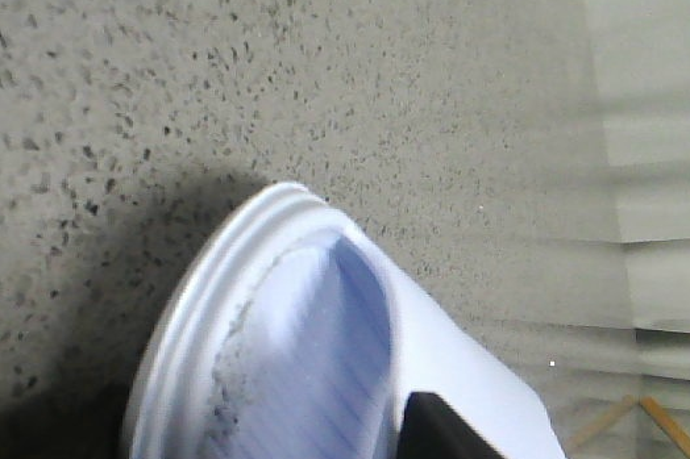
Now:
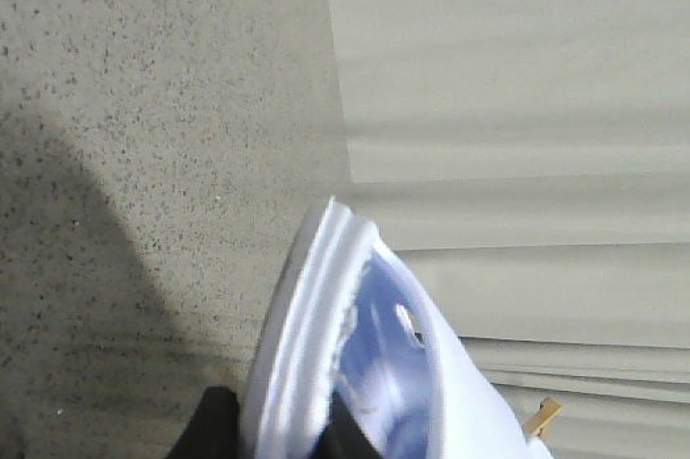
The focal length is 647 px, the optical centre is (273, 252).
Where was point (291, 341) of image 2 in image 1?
moved
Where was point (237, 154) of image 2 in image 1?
[497, 157]
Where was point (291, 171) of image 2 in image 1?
[549, 165]
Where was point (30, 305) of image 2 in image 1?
hidden
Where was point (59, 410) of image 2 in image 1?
hidden
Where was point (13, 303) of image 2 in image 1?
hidden
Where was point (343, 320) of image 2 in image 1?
moved
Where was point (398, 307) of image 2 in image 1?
moved
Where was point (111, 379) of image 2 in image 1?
hidden
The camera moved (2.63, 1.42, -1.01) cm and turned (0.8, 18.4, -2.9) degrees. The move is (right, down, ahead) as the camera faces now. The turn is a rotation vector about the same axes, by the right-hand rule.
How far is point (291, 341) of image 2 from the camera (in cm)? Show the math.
In image 1: it moved, so can't triangulate
Estimated depth ≈ 9.9 cm
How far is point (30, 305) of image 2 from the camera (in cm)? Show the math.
In image 1: hidden, so can't triangulate
Estimated depth ≈ 19.9 cm
